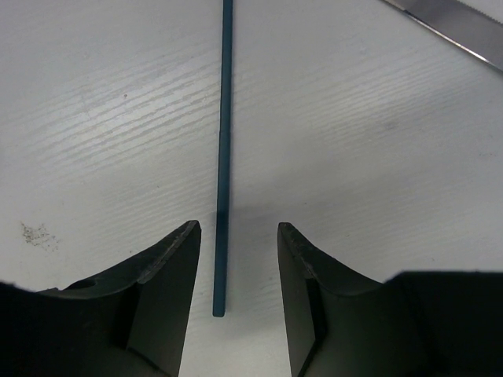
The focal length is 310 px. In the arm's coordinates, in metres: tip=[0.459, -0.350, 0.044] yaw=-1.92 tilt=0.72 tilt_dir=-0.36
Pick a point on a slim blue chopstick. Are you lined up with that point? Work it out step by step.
Slim blue chopstick: pixel (225, 90)
Where the gripper would land if lowered straight down: (237, 220)
Offset right in the image: about -0.005 m
Offset up in the image: about 0.066 m
Image right, in the arm's axes = (cos(yaw), sin(yaw)) = (cos(-1.92), sin(-1.92)) = (-0.342, -0.940)
Image up, in the arm's axes = (-sin(yaw), cos(yaw)) = (0.940, -0.342)
Move = offset right * image right + offset up * image up = -0.005 * (-0.342, -0.940) + 0.066 * (0.940, -0.342) = (0.064, -0.018) m
Target = tip + move = (0.459, -0.350) + (0.064, -0.018) = (0.523, -0.368) m
Length of the move = sqrt(0.064^2 + (-0.018)^2) = 0.066 m
Lined up (within 0.02 m)? 0.066 >= 0.02, so no
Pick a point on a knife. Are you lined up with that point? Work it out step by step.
Knife: pixel (465, 27)
Where the gripper would land if lowered straight down: (237, 220)
Offset right in the image: about 0.105 m
Offset up in the image: about 0.095 m
Image right, in the arm's axes = (cos(yaw), sin(yaw)) = (cos(-1.92), sin(-1.92)) = (-0.342, -0.940)
Image up, in the arm's axes = (-sin(yaw), cos(yaw)) = (0.940, -0.342)
Move = offset right * image right + offset up * image up = 0.105 * (-0.342, -0.940) + 0.095 * (0.940, -0.342) = (0.053, -0.131) m
Target = tip + move = (0.459, -0.350) + (0.053, -0.131) = (0.512, -0.481) m
Length of the move = sqrt(0.053^2 + (-0.131)^2) = 0.141 m
Lined up (within 0.02 m)? 0.141 >= 0.02, so no
